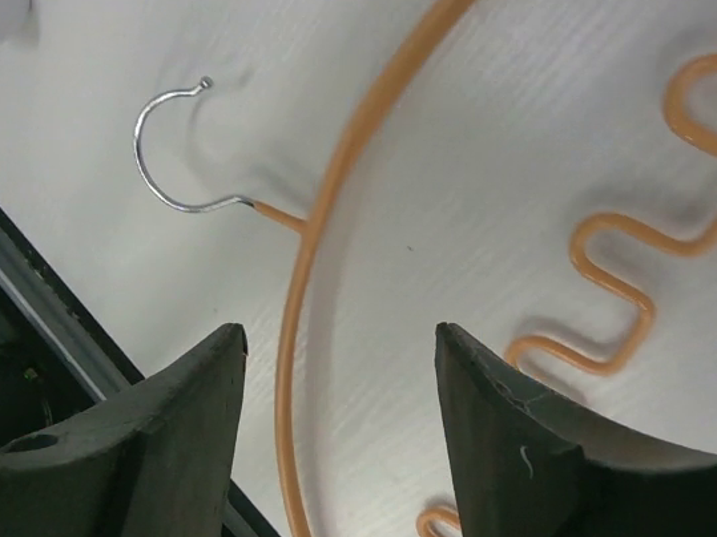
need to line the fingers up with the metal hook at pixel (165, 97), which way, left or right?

The answer is left.

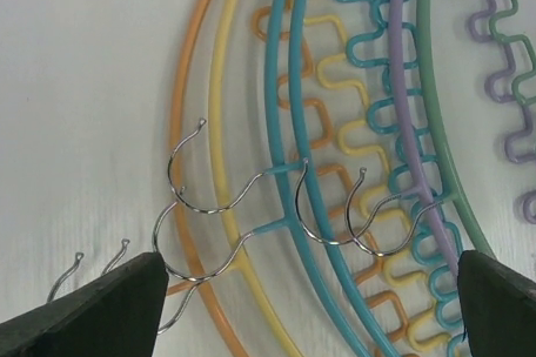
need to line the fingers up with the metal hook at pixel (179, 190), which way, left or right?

The answer is left.

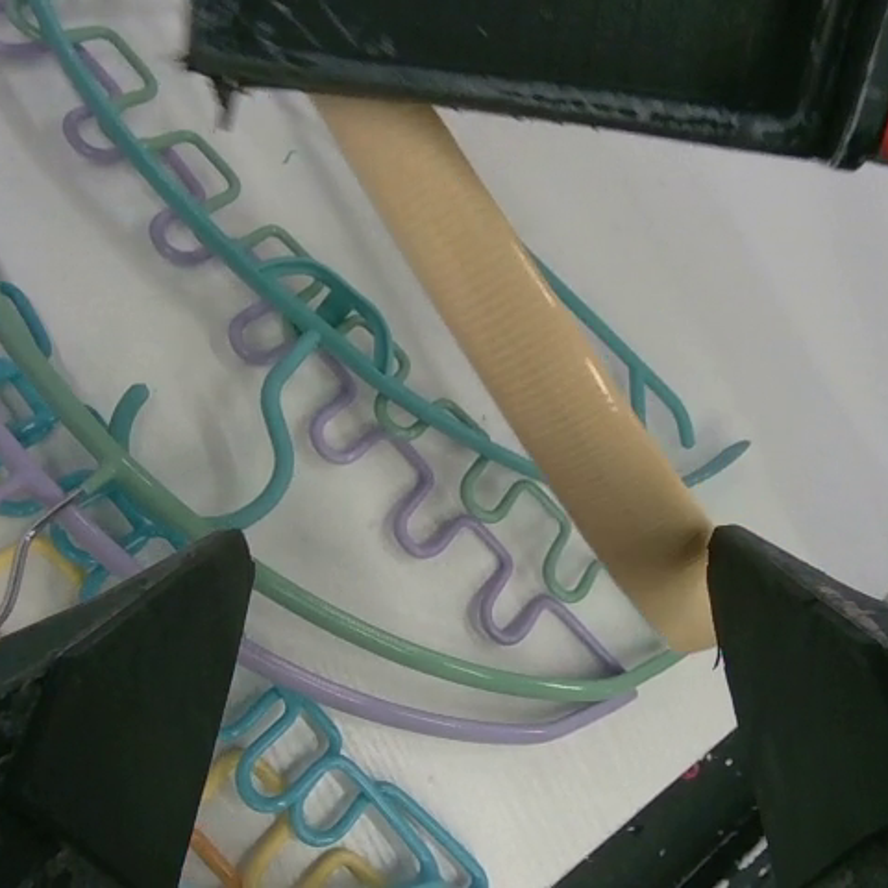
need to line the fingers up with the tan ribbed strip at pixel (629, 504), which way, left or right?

The answer is right.

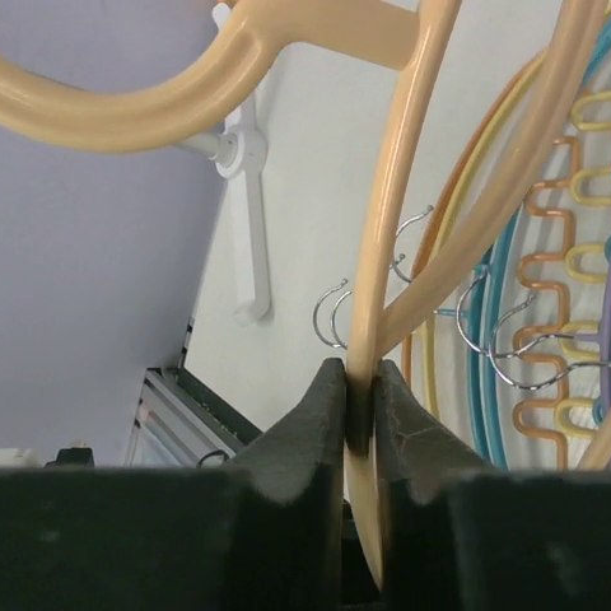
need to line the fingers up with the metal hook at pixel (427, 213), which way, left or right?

The answer is right.

